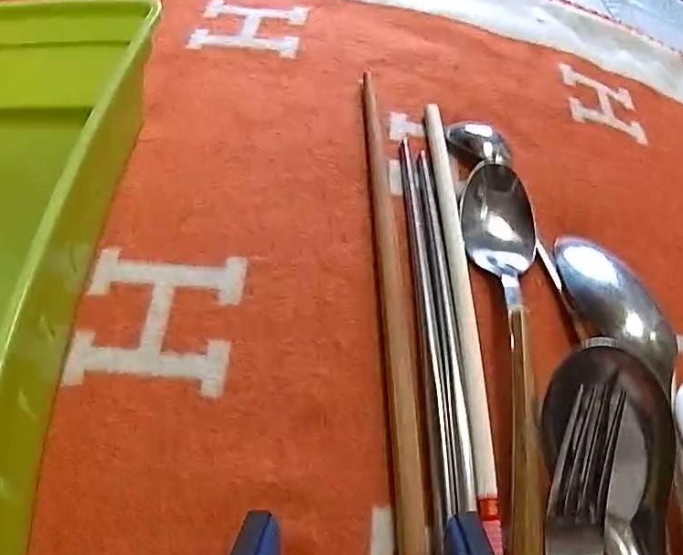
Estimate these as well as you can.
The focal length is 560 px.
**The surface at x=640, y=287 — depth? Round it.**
0.18 m.

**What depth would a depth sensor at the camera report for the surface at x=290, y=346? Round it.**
0.16 m.

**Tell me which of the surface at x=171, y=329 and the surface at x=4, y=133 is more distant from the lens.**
The surface at x=4, y=133.

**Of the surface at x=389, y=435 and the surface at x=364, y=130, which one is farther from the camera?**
The surface at x=364, y=130.

